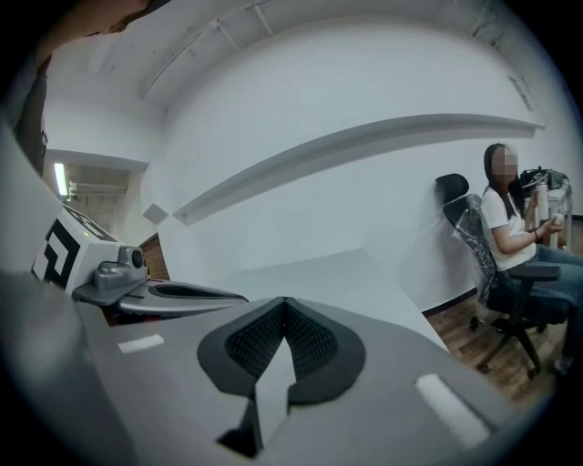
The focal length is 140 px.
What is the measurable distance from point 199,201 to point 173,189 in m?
0.395

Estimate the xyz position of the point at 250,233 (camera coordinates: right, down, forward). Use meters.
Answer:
(-0.308, 0.023, 1.086)

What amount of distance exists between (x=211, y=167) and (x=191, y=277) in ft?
3.679

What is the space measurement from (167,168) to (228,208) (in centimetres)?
99.0

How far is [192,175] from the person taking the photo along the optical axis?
3.400ft

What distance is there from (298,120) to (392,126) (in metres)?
0.623

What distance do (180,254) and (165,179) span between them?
2.773 ft

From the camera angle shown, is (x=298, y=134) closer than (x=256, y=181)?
Yes

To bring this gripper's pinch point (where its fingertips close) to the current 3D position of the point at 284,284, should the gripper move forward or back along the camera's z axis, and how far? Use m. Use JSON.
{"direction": "forward", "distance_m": 0.559}

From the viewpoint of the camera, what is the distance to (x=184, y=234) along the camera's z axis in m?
1.292

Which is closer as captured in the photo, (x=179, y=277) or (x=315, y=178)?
(x=315, y=178)

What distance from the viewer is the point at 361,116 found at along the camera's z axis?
61.6cm

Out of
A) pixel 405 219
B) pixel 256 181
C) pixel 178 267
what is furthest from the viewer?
pixel 178 267

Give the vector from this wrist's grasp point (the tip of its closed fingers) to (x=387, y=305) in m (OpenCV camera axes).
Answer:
(0.270, 0.147, 0.188)

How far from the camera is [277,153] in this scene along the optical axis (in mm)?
791

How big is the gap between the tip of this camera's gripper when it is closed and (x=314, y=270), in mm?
655

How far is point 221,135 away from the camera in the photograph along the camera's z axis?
904 millimetres

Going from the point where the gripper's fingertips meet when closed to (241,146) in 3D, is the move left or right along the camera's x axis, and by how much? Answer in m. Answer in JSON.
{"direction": "left", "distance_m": 0.328}

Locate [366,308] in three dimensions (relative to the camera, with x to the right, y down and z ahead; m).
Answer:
(0.214, 0.215, 0.321)

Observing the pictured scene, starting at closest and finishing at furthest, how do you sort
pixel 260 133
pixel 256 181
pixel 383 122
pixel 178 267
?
pixel 383 122
pixel 260 133
pixel 256 181
pixel 178 267

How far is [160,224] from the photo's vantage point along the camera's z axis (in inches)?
48.76

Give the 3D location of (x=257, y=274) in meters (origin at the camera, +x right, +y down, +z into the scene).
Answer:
(-0.227, 0.313, 0.943)

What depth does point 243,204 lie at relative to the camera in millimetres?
1070

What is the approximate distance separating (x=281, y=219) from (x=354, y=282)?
0.664 meters

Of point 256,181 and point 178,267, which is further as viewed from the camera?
point 178,267

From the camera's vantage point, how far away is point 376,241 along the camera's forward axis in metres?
0.818

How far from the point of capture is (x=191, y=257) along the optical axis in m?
1.305
